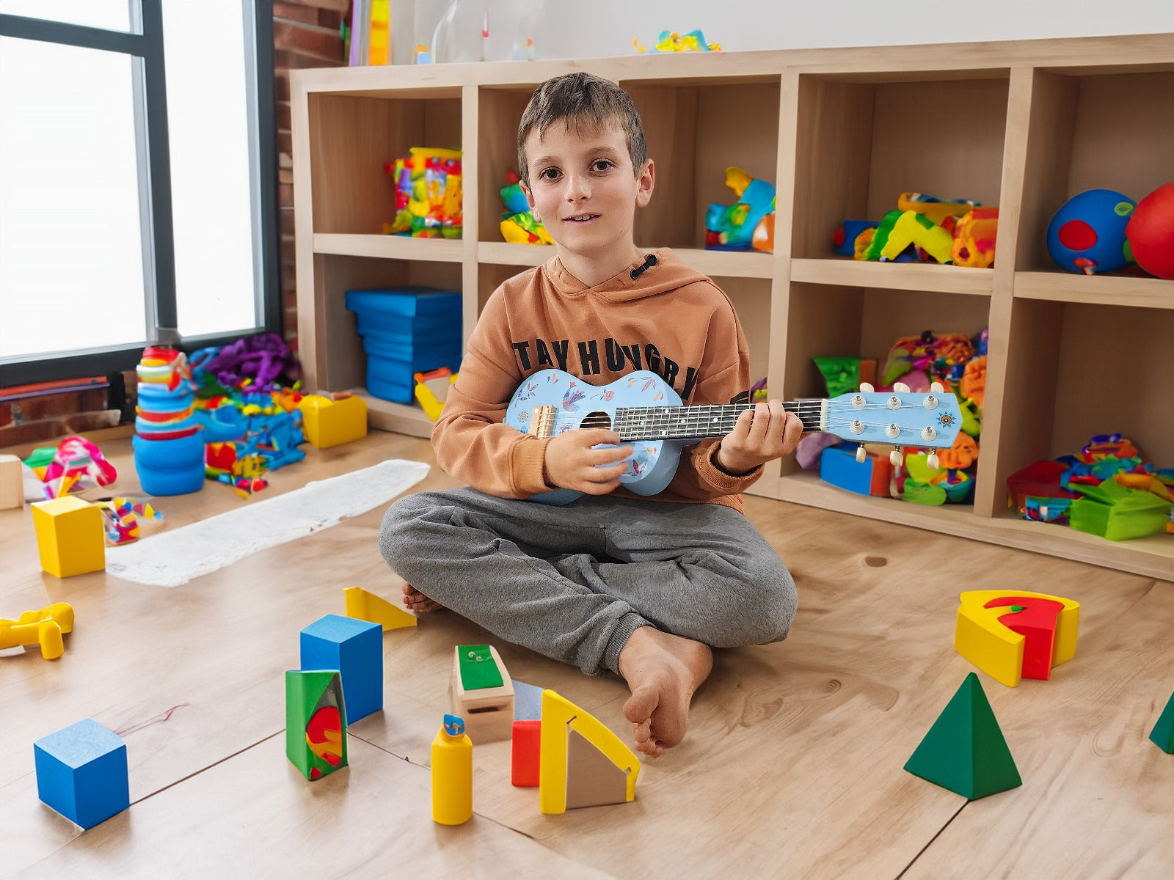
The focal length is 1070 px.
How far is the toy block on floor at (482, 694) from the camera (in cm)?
107.6
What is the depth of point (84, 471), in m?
1.88
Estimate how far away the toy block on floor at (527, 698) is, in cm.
112.6
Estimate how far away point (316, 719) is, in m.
0.99
